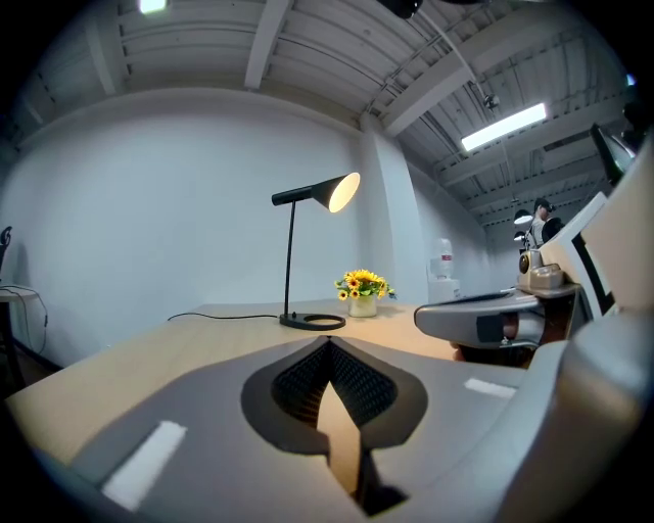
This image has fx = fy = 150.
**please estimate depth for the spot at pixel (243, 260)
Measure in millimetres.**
901 millimetres

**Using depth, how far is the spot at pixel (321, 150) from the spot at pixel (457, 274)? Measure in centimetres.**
337.8 centimetres

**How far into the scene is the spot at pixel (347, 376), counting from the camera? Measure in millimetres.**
78 millimetres

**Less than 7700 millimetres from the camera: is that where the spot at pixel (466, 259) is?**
yep

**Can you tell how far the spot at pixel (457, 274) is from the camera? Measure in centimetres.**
266.0 centimetres

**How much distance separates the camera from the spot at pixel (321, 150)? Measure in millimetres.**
1363 millimetres

